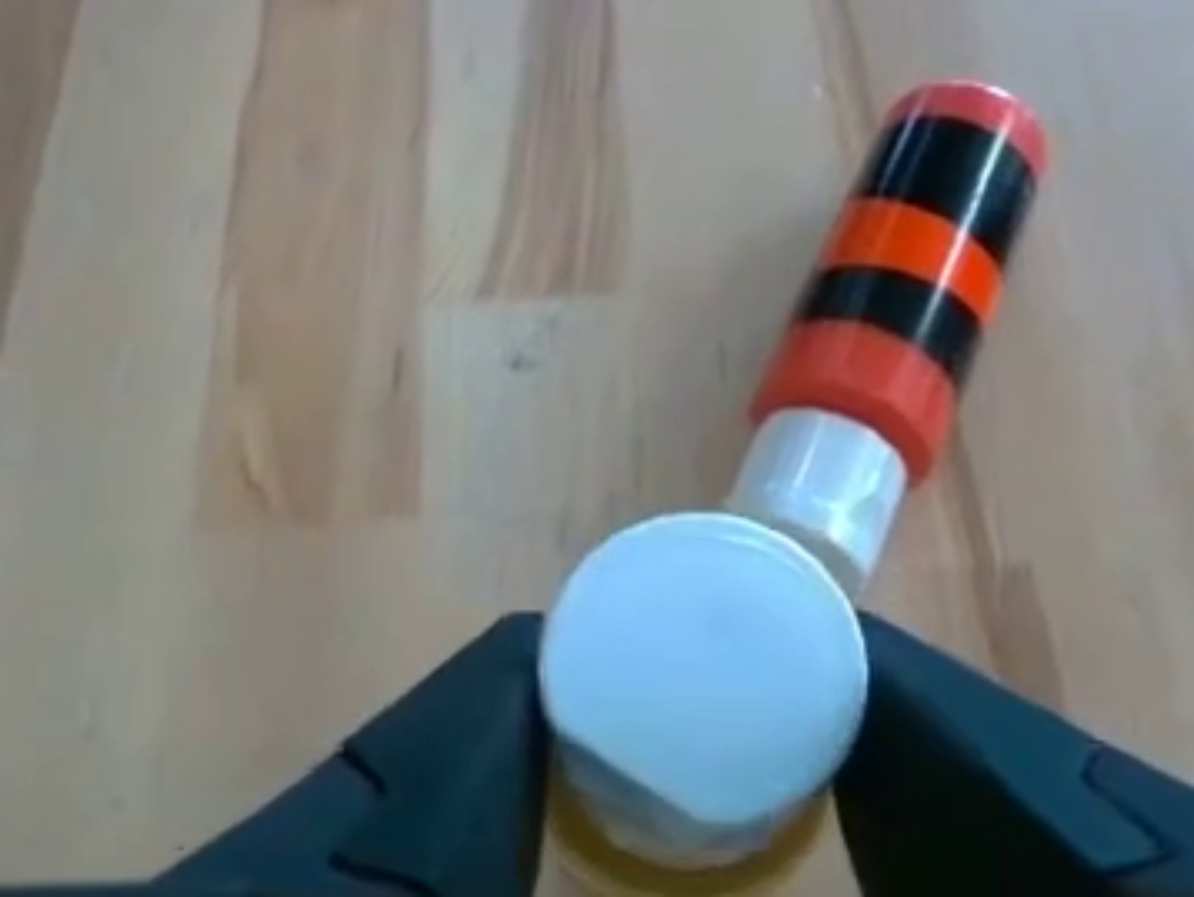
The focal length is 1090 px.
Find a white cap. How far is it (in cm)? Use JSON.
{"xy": [702, 668], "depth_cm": 9.2}
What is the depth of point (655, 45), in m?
0.255
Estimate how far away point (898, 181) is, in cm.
19.8
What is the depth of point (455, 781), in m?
0.070
